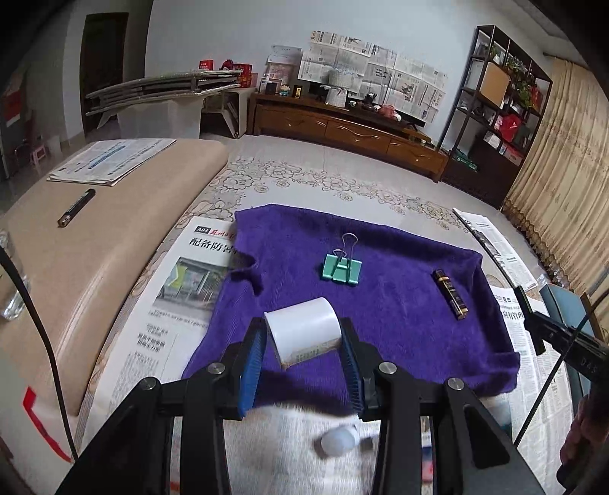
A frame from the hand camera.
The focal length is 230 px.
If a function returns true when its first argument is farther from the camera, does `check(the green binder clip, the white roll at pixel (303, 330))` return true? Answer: yes
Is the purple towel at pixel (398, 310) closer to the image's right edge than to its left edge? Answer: yes
